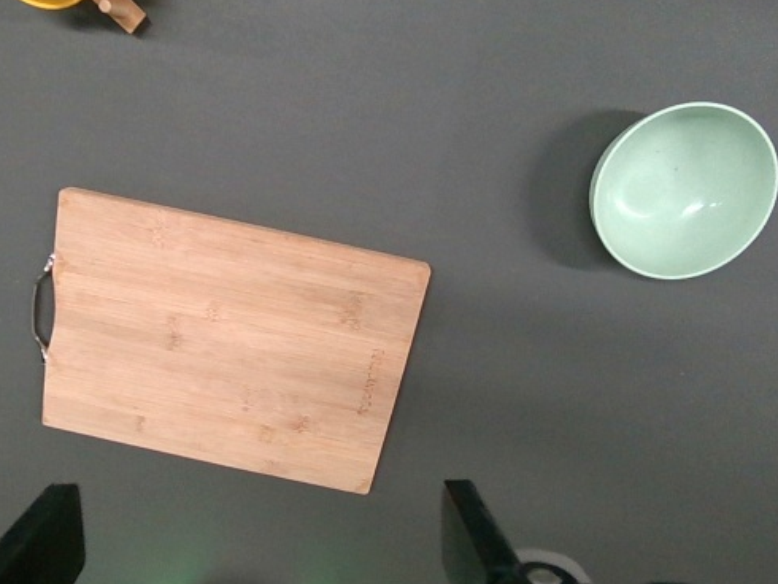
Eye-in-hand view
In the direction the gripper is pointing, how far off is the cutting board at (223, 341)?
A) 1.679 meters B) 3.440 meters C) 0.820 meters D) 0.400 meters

D

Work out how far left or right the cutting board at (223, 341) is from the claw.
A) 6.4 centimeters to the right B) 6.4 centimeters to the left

B

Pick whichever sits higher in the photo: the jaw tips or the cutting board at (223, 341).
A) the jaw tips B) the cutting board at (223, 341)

B

